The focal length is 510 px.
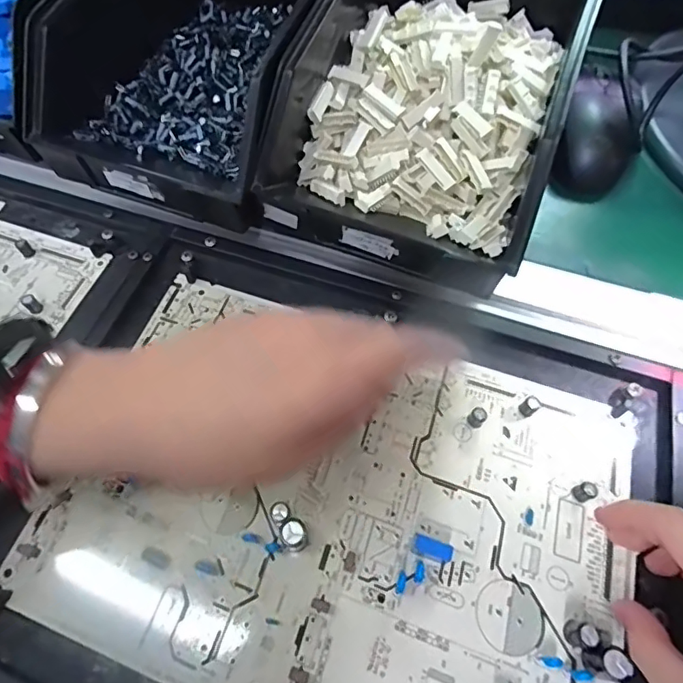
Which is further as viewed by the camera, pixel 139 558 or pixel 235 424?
pixel 139 558

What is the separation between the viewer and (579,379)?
313mm

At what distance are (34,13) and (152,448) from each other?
269mm

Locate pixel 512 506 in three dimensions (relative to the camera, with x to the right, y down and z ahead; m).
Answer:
(0.087, 0.083, 0.280)

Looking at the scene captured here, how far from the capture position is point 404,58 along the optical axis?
12.15 inches

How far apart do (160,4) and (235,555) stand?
37.7 centimetres

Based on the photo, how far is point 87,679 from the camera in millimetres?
243

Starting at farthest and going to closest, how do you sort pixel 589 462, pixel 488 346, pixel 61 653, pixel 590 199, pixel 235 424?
pixel 590 199, pixel 488 346, pixel 589 462, pixel 61 653, pixel 235 424

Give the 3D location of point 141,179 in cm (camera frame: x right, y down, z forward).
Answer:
(-12.0, -9.8, 29.5)

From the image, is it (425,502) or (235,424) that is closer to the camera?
(235,424)

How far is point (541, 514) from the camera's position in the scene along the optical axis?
0.915ft

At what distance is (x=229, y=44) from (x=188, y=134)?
0.316 ft

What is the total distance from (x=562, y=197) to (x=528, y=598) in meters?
0.253

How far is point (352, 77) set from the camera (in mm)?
320

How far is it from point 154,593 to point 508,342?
23.7 centimetres

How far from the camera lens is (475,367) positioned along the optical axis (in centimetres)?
31.3

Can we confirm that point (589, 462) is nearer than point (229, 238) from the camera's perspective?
Yes

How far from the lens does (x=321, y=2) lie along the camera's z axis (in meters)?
0.270

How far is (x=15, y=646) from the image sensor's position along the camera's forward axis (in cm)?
24.6

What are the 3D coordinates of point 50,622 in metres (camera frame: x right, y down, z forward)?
(-0.138, 0.132, 0.251)

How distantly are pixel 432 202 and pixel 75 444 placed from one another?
0.221 m

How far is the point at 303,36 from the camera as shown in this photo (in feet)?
0.866

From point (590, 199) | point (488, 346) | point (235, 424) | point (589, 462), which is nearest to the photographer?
point (235, 424)
